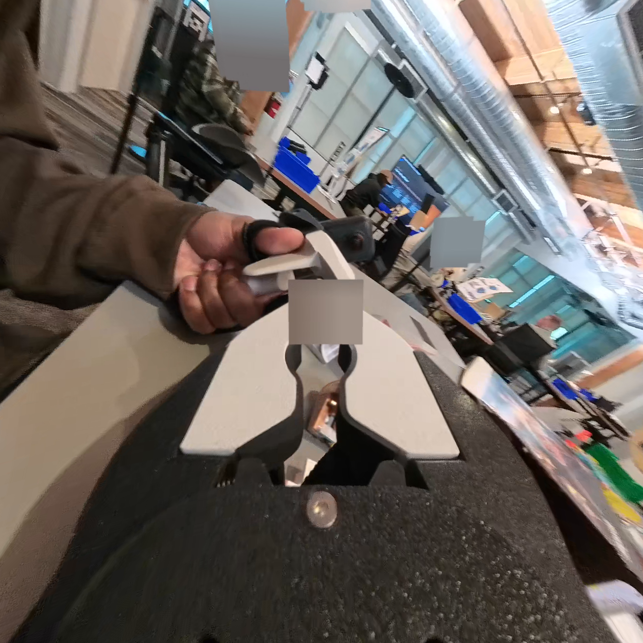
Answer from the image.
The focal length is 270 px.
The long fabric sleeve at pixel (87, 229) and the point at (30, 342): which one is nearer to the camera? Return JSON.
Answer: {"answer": "long fabric sleeve at pixel (87, 229)"}
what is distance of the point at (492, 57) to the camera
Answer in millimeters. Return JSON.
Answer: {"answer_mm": 4073}
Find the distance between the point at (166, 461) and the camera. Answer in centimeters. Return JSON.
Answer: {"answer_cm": 6.1}
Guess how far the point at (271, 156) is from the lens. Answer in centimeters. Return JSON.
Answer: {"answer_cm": 178.7}
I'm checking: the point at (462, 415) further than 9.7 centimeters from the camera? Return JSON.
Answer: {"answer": false}
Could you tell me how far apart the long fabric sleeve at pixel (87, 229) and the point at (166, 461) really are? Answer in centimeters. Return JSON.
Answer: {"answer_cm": 24.9}
